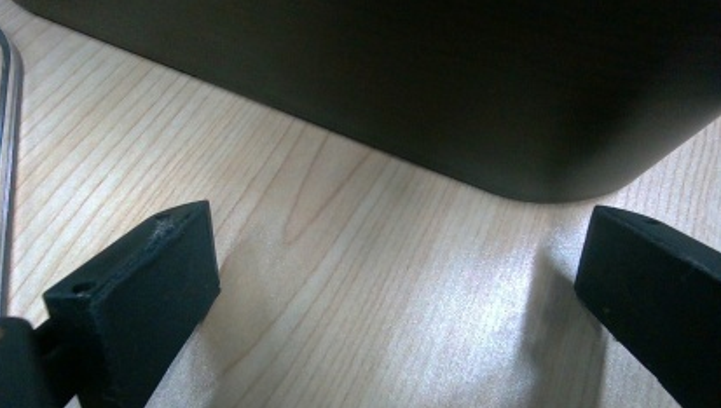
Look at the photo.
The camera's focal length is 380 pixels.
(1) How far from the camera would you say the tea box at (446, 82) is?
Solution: 0.08 m.
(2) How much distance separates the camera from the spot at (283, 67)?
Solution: 0.10 m.
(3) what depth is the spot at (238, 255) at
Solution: 0.10 m.
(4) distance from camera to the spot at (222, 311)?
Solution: 0.09 m.
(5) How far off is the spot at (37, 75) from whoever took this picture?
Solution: 0.13 m.
